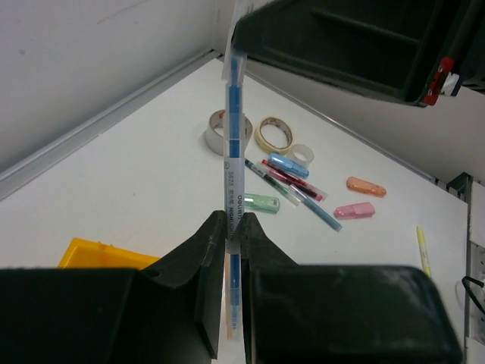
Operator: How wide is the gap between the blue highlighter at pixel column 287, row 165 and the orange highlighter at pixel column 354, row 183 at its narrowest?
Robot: Approx. 8.4 cm
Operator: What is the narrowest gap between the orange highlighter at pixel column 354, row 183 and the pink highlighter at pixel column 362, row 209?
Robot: Approx. 3.0 cm
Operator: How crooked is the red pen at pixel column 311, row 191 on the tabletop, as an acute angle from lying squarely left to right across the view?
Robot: Approx. 26 degrees
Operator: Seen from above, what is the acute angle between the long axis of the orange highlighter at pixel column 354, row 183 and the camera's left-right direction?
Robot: Approx. 14 degrees
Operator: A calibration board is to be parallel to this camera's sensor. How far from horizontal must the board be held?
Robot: Approx. 39 degrees
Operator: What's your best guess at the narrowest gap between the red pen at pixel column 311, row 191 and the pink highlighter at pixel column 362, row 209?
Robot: Approx. 2.9 cm
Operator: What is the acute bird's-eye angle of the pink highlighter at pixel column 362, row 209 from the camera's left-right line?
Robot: Approx. 12 degrees
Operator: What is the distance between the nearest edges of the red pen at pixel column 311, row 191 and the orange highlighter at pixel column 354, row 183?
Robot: Approx. 6.0 cm
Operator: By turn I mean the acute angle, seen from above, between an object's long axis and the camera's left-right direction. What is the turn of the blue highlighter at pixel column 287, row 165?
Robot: Approx. 19 degrees
